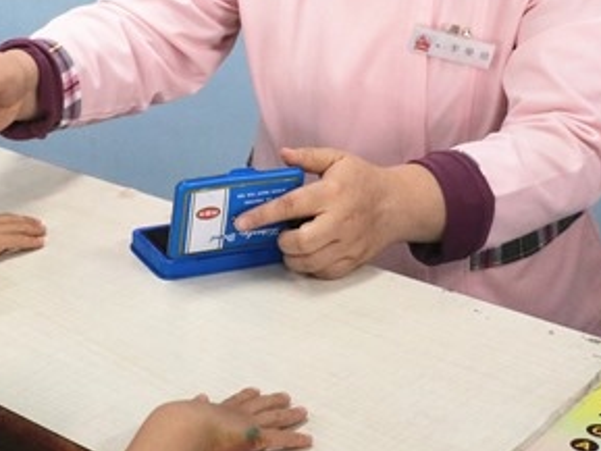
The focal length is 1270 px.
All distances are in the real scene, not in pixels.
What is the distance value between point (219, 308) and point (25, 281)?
0.18 metres

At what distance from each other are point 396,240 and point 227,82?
1759mm

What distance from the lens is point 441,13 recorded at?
4.46 feet

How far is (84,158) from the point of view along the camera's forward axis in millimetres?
3284

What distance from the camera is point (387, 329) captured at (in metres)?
1.07

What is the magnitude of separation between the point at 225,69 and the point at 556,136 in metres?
1.68

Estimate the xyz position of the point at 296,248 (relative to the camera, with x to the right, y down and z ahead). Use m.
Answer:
(0.00, 0.02, 1.12)

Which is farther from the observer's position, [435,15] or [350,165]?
[435,15]

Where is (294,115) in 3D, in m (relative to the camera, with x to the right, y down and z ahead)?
(-0.01, -0.13, 1.48)

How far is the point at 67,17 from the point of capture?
1.42 meters

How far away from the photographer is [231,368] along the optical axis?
0.99m

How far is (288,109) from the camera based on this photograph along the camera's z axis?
1.48m

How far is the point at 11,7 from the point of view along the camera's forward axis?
3240 mm

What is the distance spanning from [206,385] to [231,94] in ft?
6.48

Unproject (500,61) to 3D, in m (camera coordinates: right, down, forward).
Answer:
(0.21, -0.17, 1.36)

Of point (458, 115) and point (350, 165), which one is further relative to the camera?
point (458, 115)

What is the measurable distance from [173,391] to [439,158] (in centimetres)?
38

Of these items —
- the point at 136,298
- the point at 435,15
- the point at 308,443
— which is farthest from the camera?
the point at 435,15

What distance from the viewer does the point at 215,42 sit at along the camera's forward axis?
1.54 meters

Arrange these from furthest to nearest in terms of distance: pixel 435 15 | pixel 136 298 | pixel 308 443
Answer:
pixel 435 15 → pixel 136 298 → pixel 308 443

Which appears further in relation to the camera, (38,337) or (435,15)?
(435,15)

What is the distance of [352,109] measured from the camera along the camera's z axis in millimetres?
1434

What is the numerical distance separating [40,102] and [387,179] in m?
0.40
